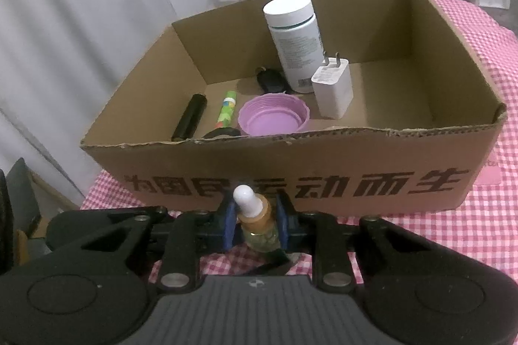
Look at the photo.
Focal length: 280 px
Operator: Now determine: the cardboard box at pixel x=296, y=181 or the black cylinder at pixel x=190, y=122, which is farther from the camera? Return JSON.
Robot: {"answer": "black cylinder"}
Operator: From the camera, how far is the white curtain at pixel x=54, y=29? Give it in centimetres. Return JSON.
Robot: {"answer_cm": 81.9}
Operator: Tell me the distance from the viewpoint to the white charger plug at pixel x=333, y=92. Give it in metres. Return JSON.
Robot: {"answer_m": 0.242}
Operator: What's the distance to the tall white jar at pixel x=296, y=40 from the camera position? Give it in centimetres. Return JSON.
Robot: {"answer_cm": 25.5}
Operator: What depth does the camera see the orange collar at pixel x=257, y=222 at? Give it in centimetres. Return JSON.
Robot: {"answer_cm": 12.4}
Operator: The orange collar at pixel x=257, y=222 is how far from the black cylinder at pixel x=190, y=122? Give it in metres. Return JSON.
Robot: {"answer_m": 0.214}
